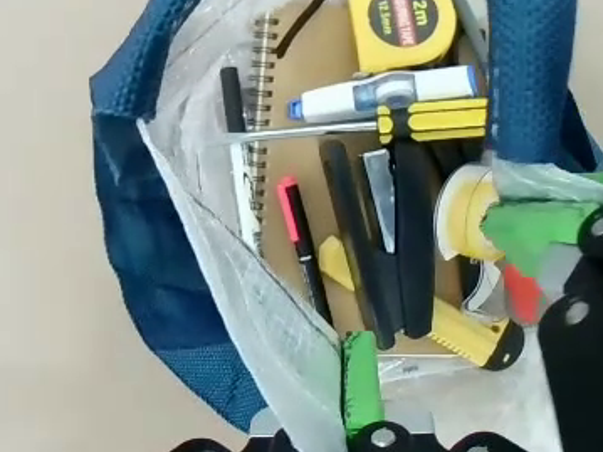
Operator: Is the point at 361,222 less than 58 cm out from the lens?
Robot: Yes.
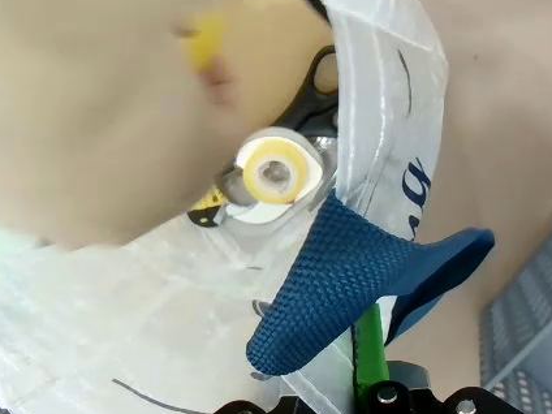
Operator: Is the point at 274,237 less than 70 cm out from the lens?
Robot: Yes.
